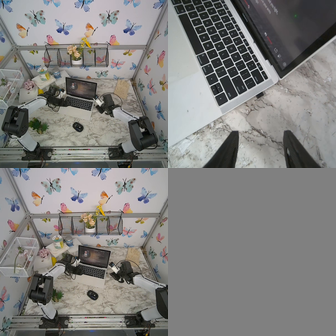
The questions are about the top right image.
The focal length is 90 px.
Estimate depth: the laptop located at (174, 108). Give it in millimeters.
156
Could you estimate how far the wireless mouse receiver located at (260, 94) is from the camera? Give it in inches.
6.7
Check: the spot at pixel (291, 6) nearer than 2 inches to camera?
no
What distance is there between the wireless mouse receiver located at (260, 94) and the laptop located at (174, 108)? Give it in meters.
0.138
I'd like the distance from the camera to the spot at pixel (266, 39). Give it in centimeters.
17.6
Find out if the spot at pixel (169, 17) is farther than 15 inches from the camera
no
